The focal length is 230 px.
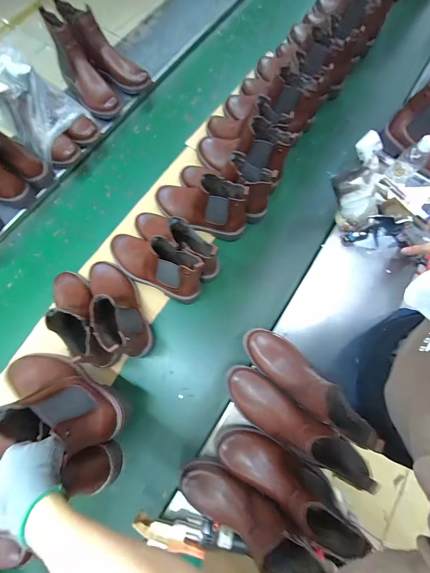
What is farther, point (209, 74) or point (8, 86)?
point (209, 74)

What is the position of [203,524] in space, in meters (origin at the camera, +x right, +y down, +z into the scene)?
(-0.023, 0.453, 0.444)

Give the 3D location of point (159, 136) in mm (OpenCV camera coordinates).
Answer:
(-197, -525, 818)

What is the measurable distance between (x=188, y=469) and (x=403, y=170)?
2.877 feet

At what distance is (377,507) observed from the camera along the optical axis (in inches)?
12.75

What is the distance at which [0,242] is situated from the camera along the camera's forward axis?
0.646m

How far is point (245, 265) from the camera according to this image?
2.363 ft

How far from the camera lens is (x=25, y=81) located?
0.591 m

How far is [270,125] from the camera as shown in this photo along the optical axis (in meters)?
0.584

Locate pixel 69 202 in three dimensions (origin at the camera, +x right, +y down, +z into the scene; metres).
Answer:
(-0.439, -0.252, 0.699)

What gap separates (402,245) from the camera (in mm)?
599

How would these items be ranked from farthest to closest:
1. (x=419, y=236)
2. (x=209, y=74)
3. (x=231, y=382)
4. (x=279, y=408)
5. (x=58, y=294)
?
(x=209, y=74) → (x=419, y=236) → (x=58, y=294) → (x=231, y=382) → (x=279, y=408)

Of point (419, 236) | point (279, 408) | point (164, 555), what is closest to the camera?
point (164, 555)

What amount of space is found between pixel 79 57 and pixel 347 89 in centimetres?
90.9

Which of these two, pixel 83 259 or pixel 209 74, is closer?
pixel 83 259

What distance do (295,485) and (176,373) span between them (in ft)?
1.043

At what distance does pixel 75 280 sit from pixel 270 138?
605 mm

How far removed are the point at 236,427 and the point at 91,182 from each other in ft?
2.567

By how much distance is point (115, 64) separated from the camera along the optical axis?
29.32 inches

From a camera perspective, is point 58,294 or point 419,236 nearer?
point 58,294

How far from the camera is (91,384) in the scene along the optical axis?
0.432 meters

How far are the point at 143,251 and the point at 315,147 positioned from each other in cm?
65.6

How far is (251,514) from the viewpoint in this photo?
0.388m
